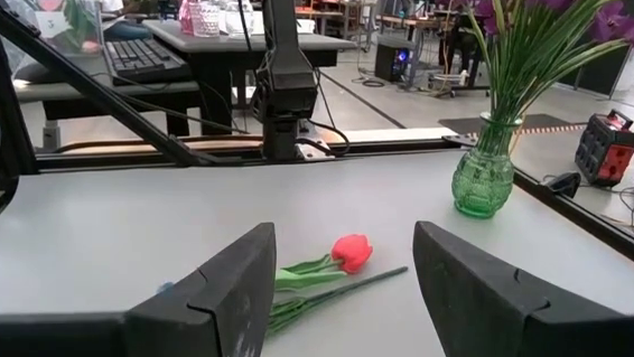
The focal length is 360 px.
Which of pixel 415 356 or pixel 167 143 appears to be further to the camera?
pixel 167 143

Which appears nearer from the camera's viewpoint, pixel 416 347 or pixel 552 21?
pixel 416 347

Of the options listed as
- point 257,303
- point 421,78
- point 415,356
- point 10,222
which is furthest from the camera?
point 421,78

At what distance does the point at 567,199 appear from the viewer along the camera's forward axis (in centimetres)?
51.8

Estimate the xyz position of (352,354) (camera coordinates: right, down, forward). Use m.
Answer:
(0.028, 0.142, 0.292)

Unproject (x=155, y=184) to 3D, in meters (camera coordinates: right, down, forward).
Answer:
(-0.226, 0.008, 0.499)

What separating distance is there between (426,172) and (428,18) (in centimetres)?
455.8

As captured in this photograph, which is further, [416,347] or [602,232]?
[602,232]

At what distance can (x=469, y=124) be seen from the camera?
11.425 feet

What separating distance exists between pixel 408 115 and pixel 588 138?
1.480 metres

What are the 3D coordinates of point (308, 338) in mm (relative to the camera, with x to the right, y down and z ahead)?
(-7, 134, 302)

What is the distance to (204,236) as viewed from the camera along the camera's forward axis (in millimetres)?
411

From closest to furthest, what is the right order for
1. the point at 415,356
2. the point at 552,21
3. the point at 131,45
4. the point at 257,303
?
the point at 257,303 → the point at 415,356 → the point at 552,21 → the point at 131,45

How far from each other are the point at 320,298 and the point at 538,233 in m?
0.311

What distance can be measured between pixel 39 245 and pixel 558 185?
67.7cm

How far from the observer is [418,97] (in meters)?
4.259

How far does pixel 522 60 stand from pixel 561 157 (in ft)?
10.439

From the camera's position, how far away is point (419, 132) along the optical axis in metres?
0.771

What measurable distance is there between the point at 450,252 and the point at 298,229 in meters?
0.357

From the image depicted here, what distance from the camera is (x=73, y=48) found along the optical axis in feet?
3.130

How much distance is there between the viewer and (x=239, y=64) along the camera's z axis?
81.0 cm

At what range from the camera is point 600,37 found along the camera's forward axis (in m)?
0.369

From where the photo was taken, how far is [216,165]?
1.806 feet
